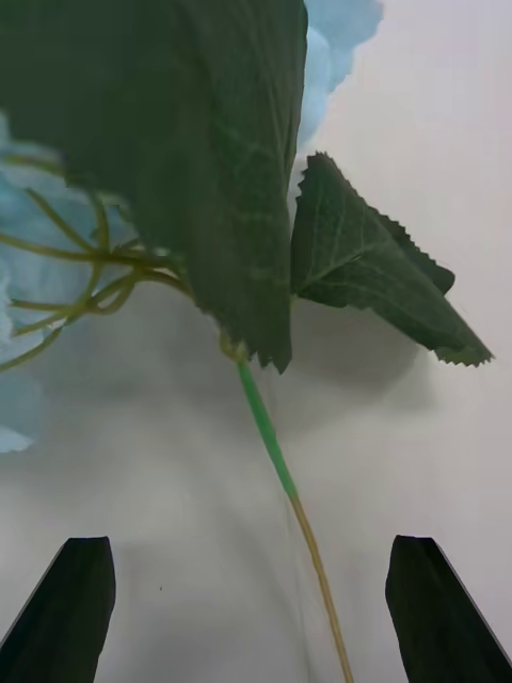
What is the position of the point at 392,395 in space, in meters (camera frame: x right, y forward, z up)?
(0.056, 0.168, -0.022)

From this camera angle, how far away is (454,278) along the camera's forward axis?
7.30 inches

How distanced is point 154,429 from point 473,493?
13.5cm

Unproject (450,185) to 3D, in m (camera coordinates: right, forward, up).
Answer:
(0.093, 0.195, 0.074)

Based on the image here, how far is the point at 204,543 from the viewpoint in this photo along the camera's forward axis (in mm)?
135

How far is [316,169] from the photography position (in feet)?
0.415

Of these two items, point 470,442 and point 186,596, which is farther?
point 470,442

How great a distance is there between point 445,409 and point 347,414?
0.157ft

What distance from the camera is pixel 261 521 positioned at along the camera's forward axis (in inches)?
5.62

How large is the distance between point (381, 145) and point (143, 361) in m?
0.140

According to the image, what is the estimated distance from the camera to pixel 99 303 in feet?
0.447

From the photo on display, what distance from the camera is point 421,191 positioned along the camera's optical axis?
0.619 feet

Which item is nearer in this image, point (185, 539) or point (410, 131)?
point (185, 539)

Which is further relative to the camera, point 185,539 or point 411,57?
point 411,57

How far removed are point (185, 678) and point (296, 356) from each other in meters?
0.109

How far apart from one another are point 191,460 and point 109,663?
0.062m

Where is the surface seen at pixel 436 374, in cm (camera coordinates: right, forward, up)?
(7.7, 17.7, -1.4)

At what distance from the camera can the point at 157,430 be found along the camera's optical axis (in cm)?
13.6

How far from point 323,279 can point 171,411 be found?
0.066m

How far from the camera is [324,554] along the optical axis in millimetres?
149

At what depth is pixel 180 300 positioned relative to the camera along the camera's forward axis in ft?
0.475
